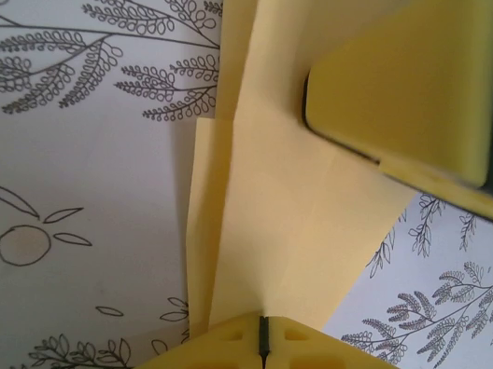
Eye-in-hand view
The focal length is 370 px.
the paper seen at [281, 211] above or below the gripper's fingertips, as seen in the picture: above
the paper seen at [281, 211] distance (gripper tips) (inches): 1.3
